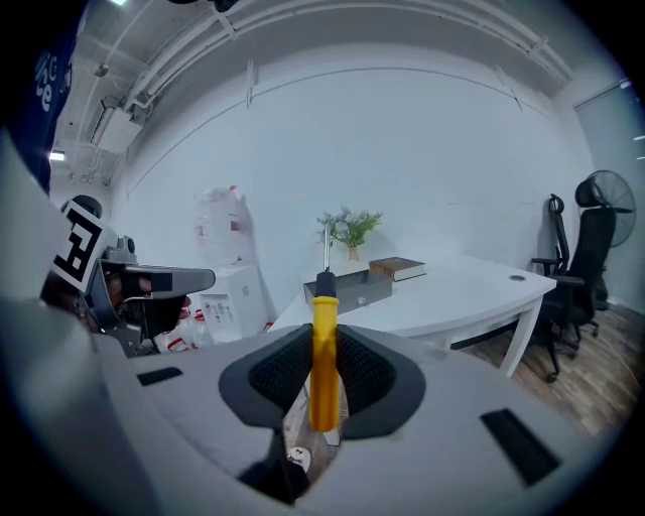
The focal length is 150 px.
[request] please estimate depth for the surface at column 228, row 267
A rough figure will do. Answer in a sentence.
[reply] I'd estimate 82 cm.
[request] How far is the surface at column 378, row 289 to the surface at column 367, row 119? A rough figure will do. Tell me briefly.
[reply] Approximately 101 cm.
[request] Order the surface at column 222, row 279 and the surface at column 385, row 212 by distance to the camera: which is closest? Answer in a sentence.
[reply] I'd say the surface at column 222, row 279.
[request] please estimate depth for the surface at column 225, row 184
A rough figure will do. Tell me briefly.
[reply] Close to 96 cm.
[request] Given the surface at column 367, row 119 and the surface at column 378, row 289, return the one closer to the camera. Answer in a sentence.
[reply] It looks like the surface at column 378, row 289 is nearer.
